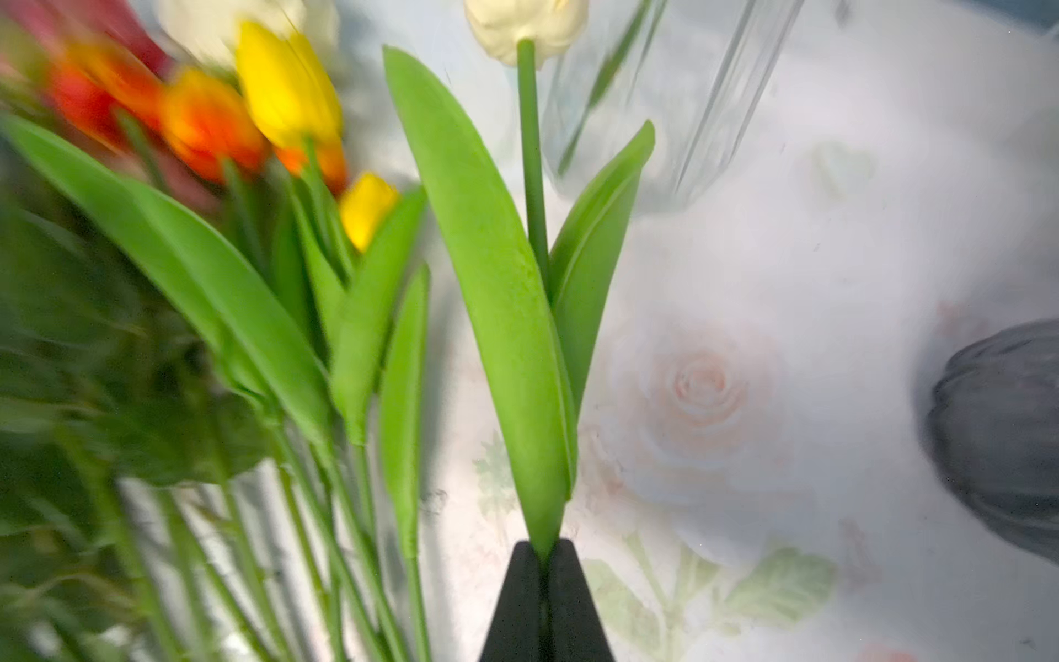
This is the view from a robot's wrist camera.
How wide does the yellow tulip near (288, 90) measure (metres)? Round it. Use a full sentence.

The estimated width of the yellow tulip near (288, 90) is 0.03 m.

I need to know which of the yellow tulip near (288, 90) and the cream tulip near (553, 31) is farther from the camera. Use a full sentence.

Measured from the camera, the farther of the yellow tulip near (288, 90) and the cream tulip near (553, 31) is the yellow tulip.

